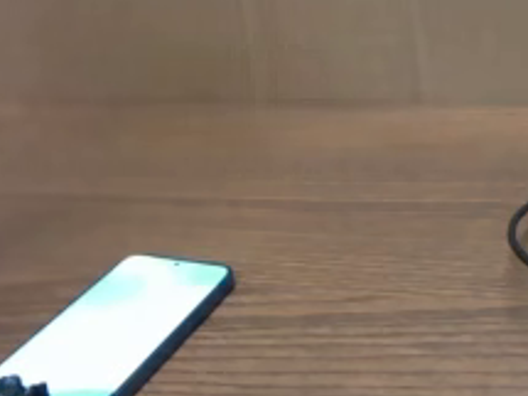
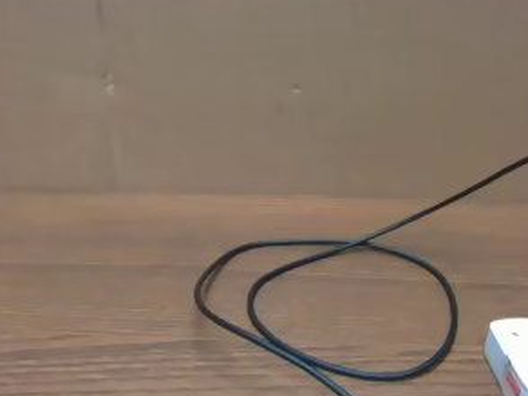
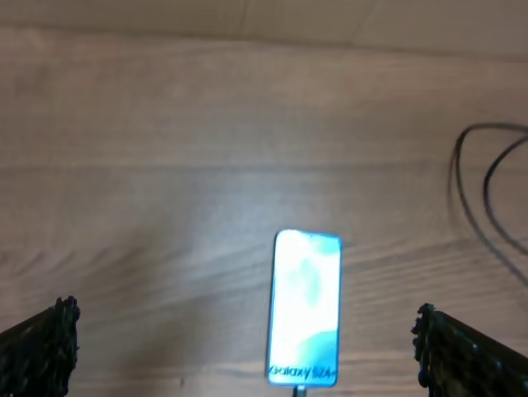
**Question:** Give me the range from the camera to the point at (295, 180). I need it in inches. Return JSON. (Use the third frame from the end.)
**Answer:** {"estimate_in": 22.3}

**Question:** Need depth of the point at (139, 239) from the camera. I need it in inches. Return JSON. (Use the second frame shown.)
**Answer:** {"estimate_in": 21.5}

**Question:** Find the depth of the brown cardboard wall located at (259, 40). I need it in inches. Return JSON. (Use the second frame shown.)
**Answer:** {"estimate_in": 23.0}

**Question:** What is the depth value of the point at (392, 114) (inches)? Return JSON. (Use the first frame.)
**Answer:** {"estimate_in": 25.2}

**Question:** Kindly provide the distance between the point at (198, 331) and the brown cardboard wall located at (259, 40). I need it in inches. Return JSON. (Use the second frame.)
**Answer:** {"estimate_in": 12.0}

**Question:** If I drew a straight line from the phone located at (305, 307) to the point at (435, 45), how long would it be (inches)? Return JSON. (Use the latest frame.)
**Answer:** {"estimate_in": 15.4}

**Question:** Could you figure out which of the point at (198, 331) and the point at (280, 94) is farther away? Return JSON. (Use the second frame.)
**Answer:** {"estimate": "point at (280, 94)"}

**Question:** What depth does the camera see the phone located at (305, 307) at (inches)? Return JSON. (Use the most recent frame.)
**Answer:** {"estimate_in": 15.3}

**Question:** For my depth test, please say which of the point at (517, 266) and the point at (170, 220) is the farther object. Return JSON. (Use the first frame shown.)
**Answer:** {"estimate": "point at (170, 220)"}

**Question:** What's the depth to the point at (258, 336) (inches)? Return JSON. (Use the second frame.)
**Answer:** {"estimate_in": 15.4}

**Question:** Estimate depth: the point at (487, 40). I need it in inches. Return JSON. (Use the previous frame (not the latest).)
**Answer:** {"estimate_in": 22.6}

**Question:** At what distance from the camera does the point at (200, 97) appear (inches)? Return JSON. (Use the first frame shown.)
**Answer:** {"estimate_in": 29.0}

